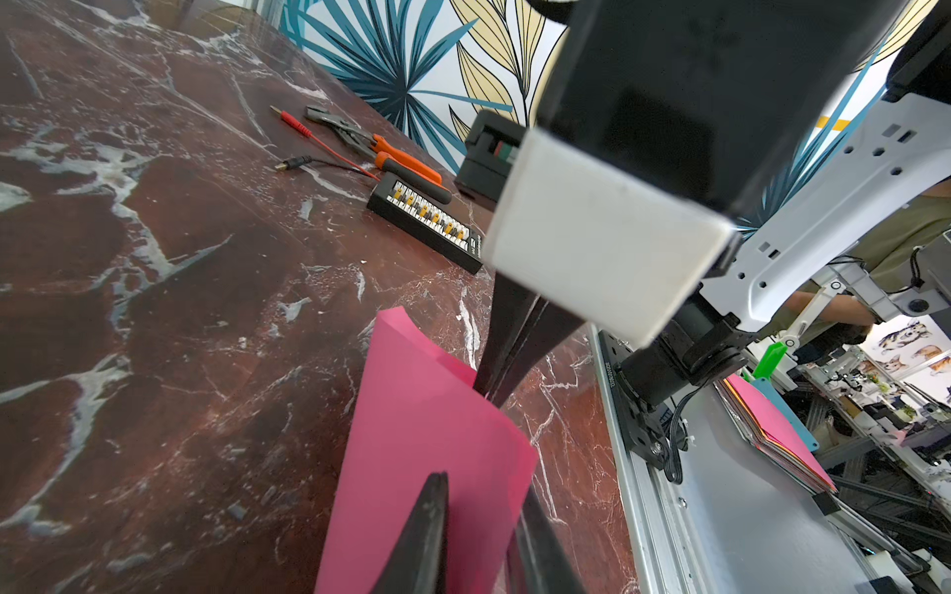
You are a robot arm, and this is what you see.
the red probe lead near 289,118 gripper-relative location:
21 cm to the left, 9 cm up, 35 cm forward
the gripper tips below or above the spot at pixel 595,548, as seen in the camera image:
above
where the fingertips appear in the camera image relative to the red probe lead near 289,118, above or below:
below
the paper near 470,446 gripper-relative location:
0 cm to the left, 1 cm up, 0 cm forward
